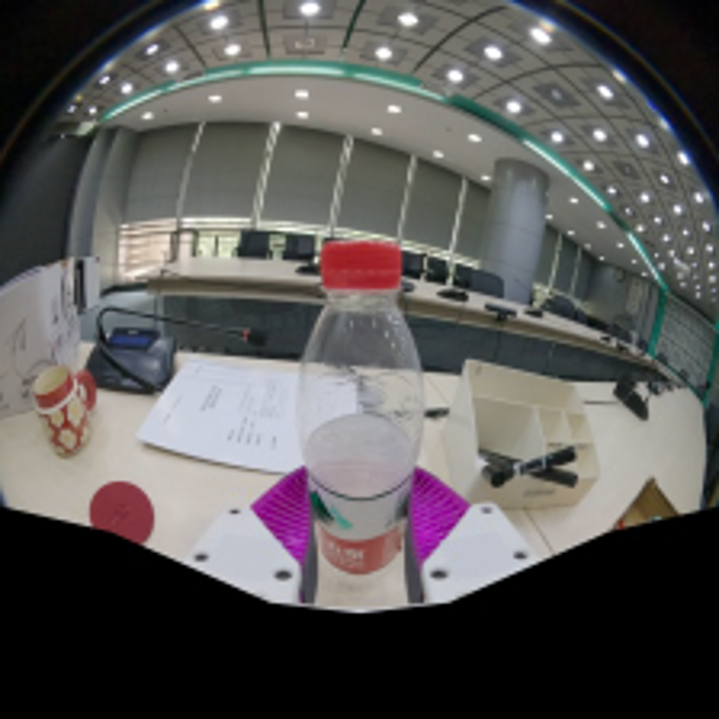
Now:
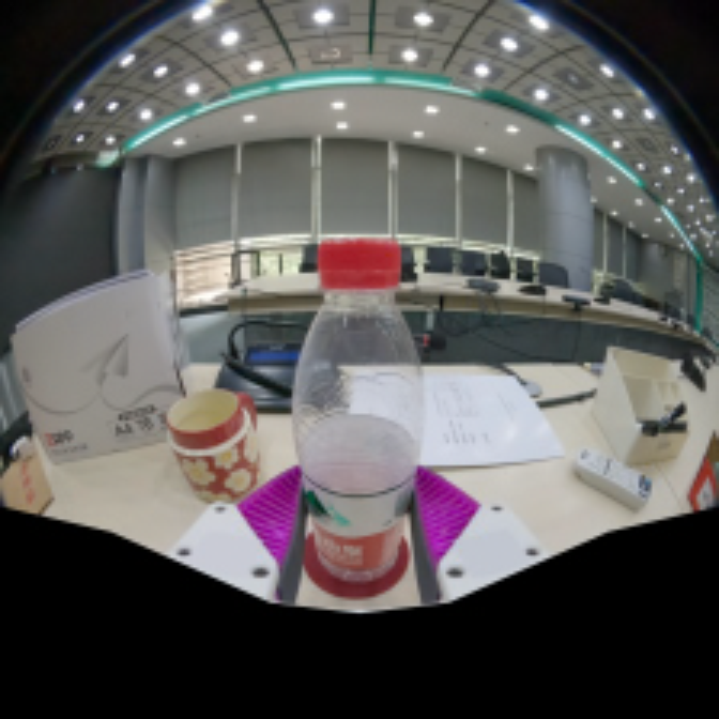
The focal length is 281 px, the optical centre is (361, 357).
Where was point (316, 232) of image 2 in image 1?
[256, 218]
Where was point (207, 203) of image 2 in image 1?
[159, 179]
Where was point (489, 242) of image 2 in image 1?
[430, 245]
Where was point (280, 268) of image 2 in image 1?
[215, 250]
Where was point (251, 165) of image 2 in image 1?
[208, 144]
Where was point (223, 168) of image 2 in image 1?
[181, 145]
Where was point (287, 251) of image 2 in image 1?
[224, 234]
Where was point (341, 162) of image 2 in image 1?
[295, 150]
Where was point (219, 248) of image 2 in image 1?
[163, 225]
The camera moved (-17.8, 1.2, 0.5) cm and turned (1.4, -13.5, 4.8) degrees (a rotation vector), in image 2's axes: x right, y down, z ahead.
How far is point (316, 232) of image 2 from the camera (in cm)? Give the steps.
Match in image 1: (256, 218)
Lens distortion: too large to triangulate
Estimated depth: about 436.5 cm
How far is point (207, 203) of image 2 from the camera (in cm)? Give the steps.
Match in image 1: (159, 179)
Lens distortion: too large to triangulate
Estimated depth: about 369.1 cm
